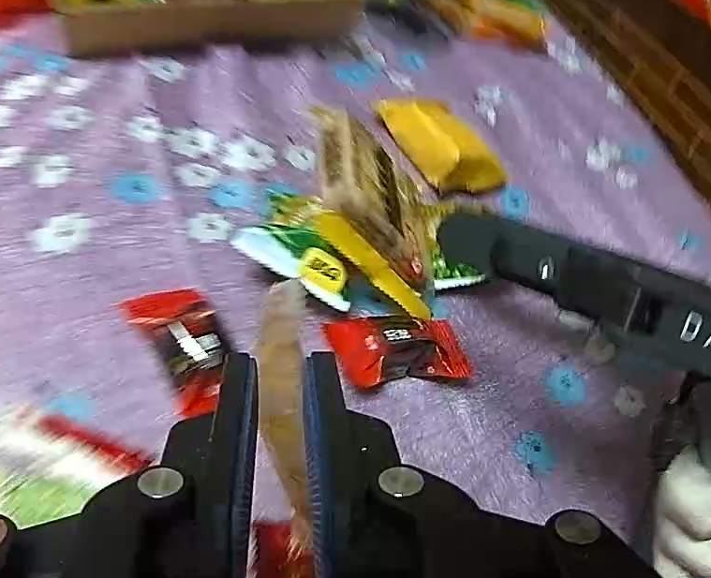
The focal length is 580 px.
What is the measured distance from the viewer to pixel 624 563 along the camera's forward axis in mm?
67

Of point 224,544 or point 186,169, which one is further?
point 186,169

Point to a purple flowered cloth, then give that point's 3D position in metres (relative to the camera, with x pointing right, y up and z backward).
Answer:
[81,131], at (-0.141, 0.080, -0.267)

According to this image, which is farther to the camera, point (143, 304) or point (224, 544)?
point (143, 304)

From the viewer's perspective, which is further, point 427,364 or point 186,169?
point 186,169

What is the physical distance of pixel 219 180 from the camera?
28.5 centimetres

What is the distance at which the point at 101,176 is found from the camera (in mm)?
256

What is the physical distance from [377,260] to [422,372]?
5.3 centimetres

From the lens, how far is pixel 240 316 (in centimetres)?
24.4

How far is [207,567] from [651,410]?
0.971 feet

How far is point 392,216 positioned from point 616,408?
0.16 metres

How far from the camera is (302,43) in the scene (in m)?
0.38

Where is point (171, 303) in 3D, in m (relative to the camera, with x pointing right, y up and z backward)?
(-0.074, -0.007, -0.227)

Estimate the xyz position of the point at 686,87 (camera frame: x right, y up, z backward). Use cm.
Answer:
(64.0, 35.3, -91.7)

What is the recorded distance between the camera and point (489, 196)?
35.6 cm

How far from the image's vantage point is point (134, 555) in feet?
0.21

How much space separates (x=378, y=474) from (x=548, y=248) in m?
0.10

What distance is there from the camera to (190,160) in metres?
0.29

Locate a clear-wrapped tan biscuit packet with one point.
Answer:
(285, 356)
